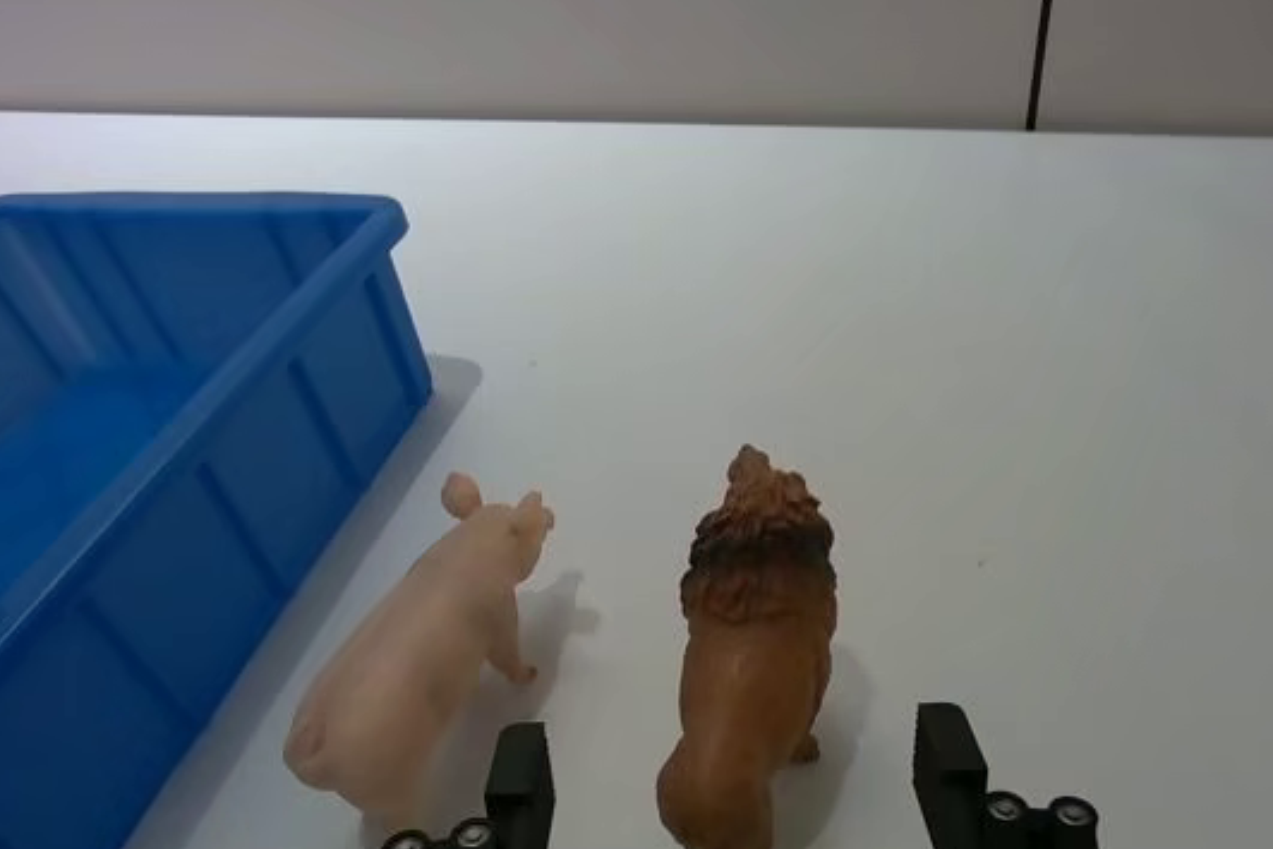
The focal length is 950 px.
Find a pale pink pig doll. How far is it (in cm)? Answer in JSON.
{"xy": [382, 703], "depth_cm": 19.7}
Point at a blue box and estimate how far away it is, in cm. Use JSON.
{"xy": [111, 339], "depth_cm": 38.1}
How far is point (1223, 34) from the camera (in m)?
0.406
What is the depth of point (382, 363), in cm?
32.1
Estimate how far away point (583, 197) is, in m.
0.457
